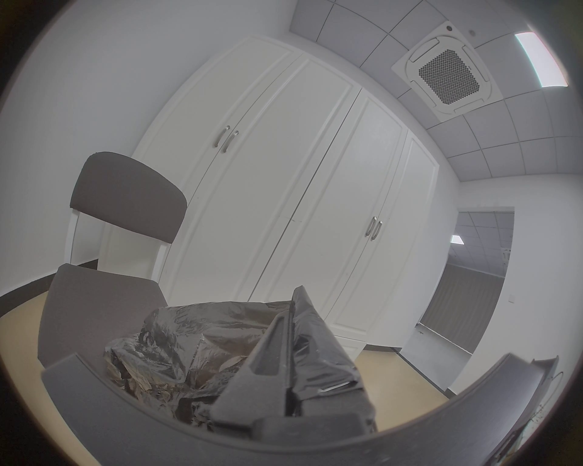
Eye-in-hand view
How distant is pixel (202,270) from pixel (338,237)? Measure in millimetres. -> Around 610 millimetres.
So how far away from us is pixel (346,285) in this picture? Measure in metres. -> Close to 0.742 metres.
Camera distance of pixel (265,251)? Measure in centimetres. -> Depth: 64.2 centimetres.
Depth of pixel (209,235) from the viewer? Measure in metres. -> I'd say 0.589 metres.
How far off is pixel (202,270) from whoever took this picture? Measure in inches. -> Maybe 23.4 inches.
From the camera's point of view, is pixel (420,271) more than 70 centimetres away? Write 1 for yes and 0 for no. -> 1
